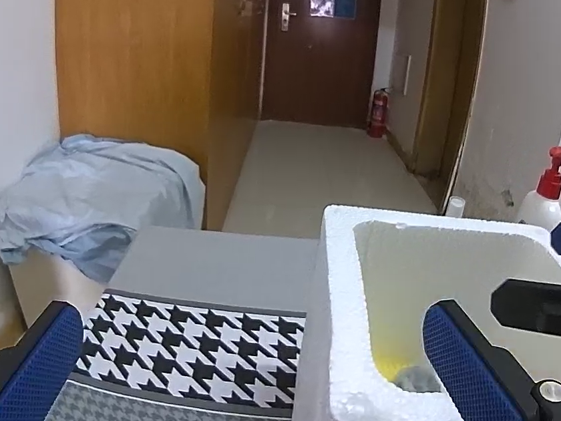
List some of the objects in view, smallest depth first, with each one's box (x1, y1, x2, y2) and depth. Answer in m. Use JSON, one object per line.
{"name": "white styrofoam box", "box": [9, 249, 104, 326], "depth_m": 1.070}
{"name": "red fire extinguisher", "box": [367, 89, 389, 138], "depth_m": 3.643}

